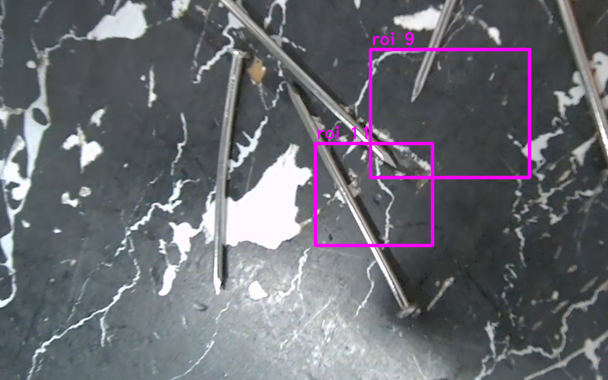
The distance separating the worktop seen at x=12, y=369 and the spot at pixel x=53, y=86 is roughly 103 mm.
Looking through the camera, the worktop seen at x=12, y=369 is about 181 mm away.
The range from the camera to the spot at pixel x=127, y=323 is 160 mm.
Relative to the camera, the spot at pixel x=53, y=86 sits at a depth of 159 mm.
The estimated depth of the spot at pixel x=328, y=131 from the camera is 126 mm.
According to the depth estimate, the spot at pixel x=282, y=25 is 127 mm from the camera.
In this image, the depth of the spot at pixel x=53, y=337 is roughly 172 mm.
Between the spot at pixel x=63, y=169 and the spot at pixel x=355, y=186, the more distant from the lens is the spot at pixel x=63, y=169.
